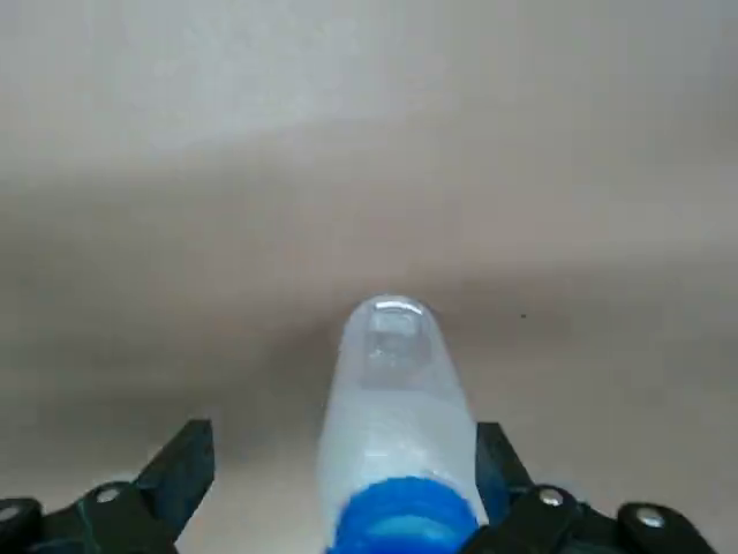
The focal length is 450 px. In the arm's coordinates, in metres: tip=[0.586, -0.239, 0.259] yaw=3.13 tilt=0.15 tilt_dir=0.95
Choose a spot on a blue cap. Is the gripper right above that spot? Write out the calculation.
Blue cap: at (406, 514)
Where the gripper would land: (391, 268)
Error right in the image ≈ 0.022 m
Error up in the image ≈ -0.054 m
Image right, in the arm's axes = (cos(yaw), sin(yaw)) = (cos(3.13), sin(3.13)) = (-1.000, 0.012)
Image up, in the arm's axes = (-sin(yaw), cos(yaw)) = (-0.012, -1.000)
Move = error right × image right + error up × image up = 0.022 × (-1.000, 0.012) + (-0.054) × (-0.012, -1.000) = (-0.021, 0.054) m
Goal = tip + move = (0.586, -0.239) + (-0.021, 0.054) = (0.565, -0.185) m
Length of the move = √((-0.021)² + 0.054²) = 0.058 m
Lined up (within 0.02 m)? 0.058 ≥ 0.02, so no
